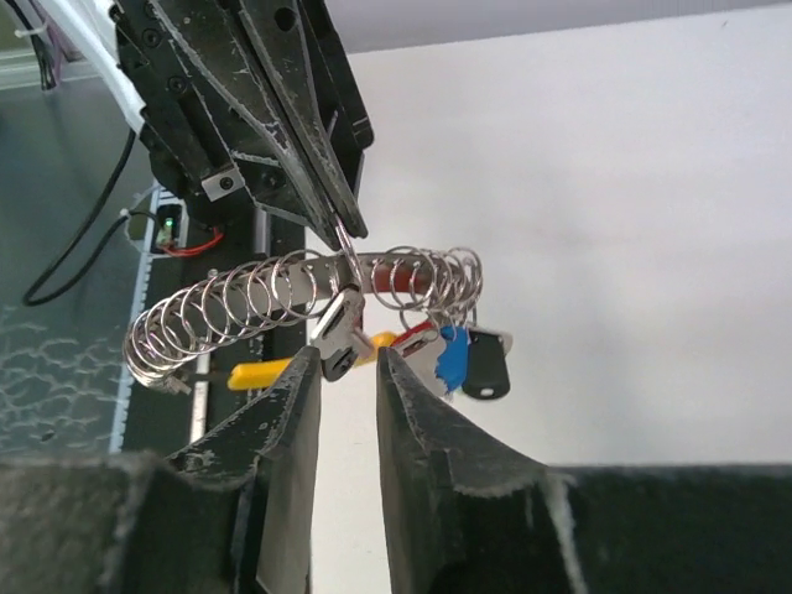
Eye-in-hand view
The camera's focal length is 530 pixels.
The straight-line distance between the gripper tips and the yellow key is 10.8 cm.
